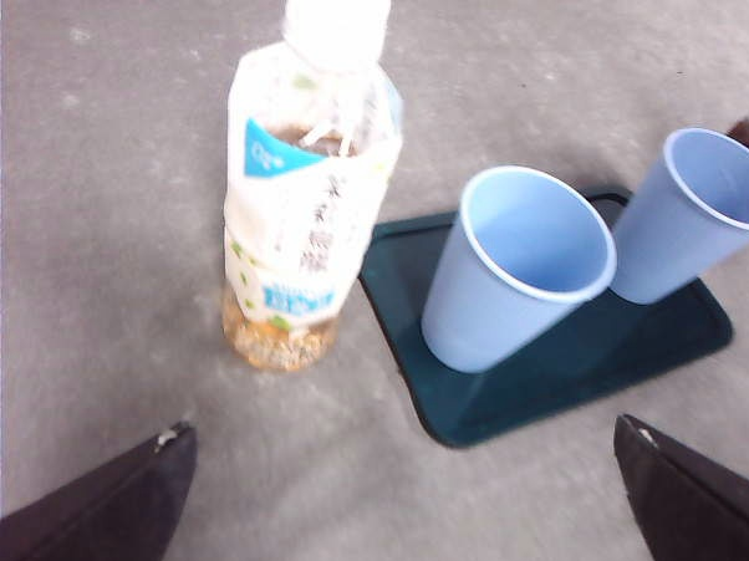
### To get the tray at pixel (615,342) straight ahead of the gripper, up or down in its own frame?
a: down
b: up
a

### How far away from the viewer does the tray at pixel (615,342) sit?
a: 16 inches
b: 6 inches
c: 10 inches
a

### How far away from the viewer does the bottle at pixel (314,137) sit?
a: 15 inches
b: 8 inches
b

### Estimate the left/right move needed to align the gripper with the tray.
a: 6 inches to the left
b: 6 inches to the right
b

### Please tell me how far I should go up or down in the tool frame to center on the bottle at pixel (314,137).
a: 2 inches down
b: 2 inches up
b

